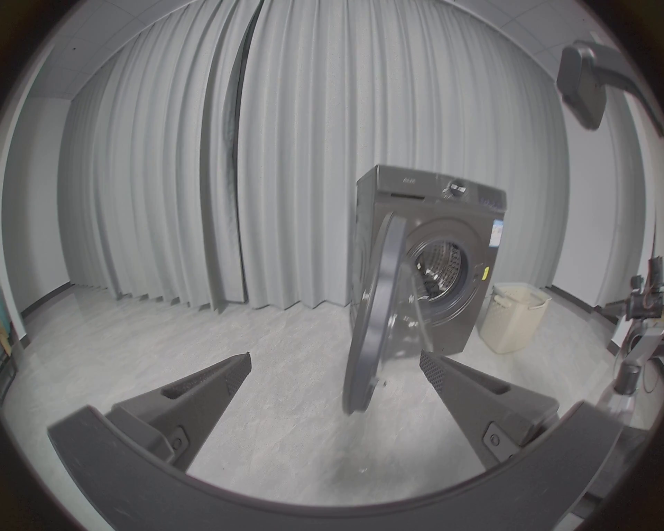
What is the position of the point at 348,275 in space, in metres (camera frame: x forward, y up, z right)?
(1.186, -0.070, 0.112)

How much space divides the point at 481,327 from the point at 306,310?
1179mm

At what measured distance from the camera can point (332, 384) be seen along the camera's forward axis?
68.2cm

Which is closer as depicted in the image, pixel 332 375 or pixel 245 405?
pixel 245 405

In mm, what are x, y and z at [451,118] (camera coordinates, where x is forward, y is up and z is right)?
(866, 1012, 831)

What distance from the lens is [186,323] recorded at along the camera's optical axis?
98.6 centimetres

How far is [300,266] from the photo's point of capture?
1.188m

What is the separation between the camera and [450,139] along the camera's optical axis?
3.044 ft

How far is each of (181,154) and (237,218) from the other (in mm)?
529

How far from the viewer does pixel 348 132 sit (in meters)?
0.884

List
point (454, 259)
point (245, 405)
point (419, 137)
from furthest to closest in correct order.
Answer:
point (419, 137) → point (454, 259) → point (245, 405)

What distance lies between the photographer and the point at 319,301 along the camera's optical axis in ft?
4.204

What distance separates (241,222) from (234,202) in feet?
0.469

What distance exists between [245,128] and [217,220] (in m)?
0.584

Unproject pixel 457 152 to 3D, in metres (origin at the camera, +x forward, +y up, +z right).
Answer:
(0.943, 0.771, 0.864)

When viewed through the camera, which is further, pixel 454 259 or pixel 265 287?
pixel 265 287

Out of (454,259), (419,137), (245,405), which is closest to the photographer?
(245,405)

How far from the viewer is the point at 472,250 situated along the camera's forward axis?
60.4 cm

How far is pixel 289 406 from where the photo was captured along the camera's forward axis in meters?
0.572

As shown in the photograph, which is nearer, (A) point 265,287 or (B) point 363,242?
(B) point 363,242

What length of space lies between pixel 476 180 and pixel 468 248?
2.868ft

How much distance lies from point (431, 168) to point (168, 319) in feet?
6.811

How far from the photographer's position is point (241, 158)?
87.8cm
